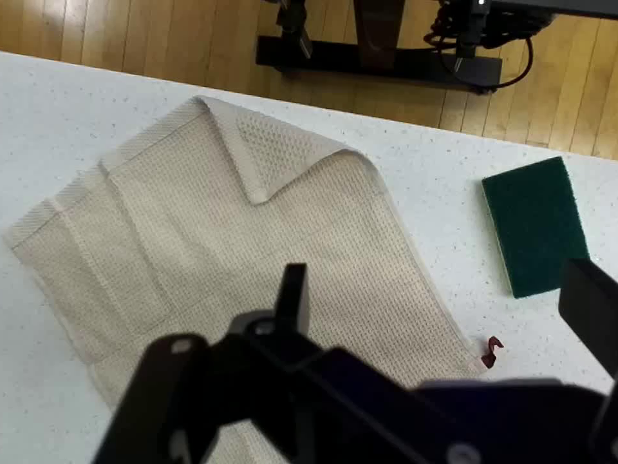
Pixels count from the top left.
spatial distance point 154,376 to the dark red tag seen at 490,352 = 38.7 centimeters.
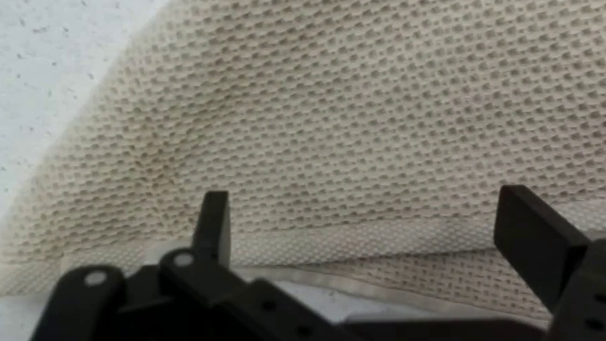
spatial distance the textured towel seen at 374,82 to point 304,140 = 3.9 centimeters.
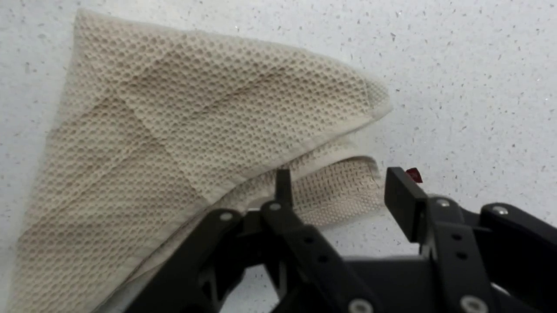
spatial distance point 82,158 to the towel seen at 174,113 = 6.5 centimeters.
